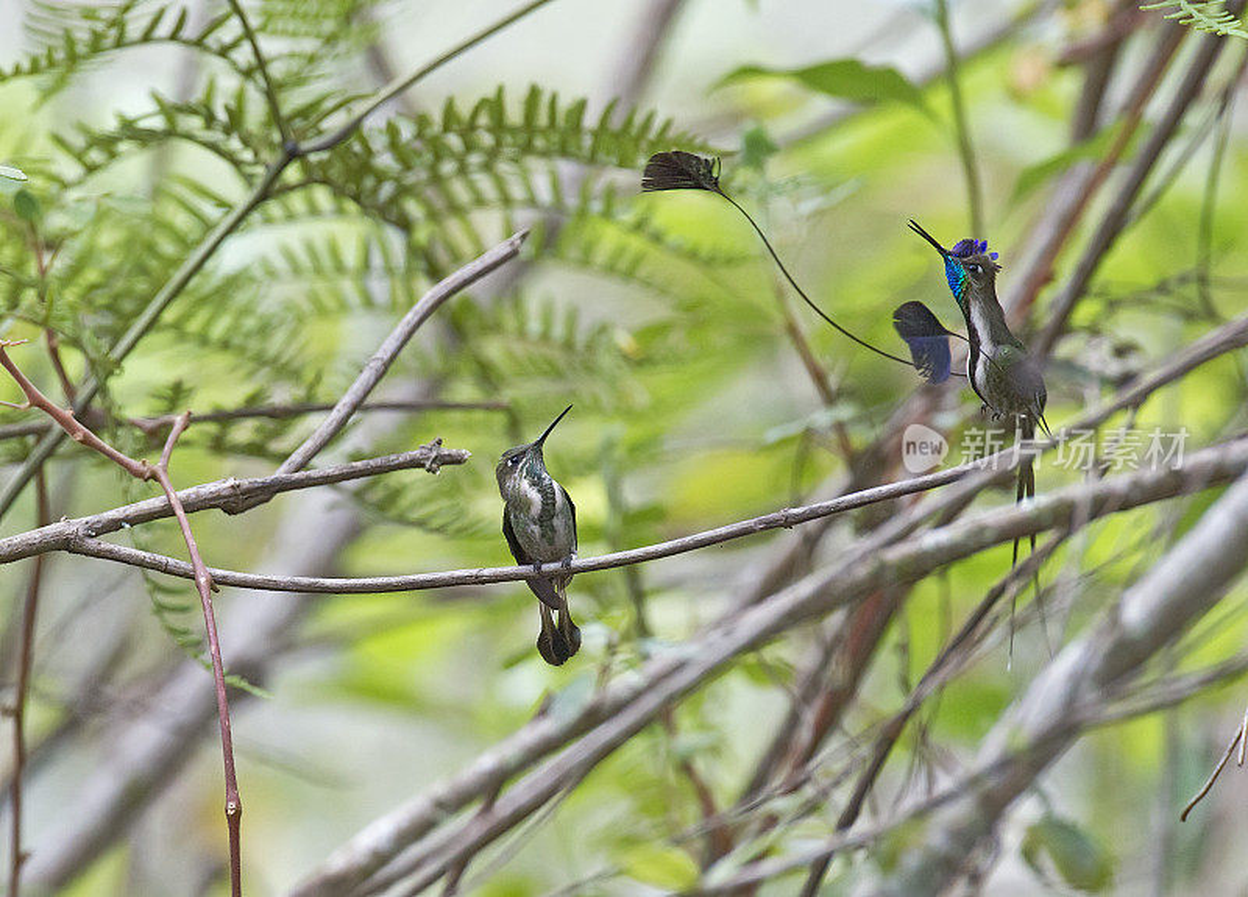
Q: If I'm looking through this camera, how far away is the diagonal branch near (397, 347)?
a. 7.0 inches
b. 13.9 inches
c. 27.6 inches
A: c. 27.6 inches
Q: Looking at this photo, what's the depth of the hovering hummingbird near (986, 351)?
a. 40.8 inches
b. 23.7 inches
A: b. 23.7 inches
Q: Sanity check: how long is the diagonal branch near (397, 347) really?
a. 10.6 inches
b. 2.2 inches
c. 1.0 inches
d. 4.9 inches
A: d. 4.9 inches
